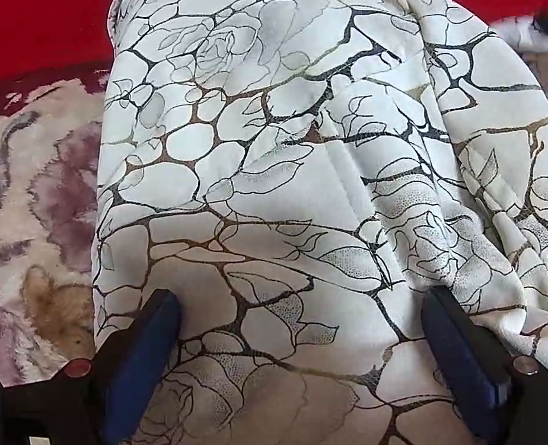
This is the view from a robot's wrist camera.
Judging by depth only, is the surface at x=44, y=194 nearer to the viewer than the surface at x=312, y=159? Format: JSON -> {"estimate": false}
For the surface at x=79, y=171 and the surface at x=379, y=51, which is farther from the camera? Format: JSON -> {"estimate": "surface at x=79, y=171"}
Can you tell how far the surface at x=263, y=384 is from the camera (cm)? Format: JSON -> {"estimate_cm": 9.8}
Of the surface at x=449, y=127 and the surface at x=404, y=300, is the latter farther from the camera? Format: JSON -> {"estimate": false}
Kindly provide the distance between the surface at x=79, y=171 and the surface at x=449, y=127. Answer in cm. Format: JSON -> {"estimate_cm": 20.9}
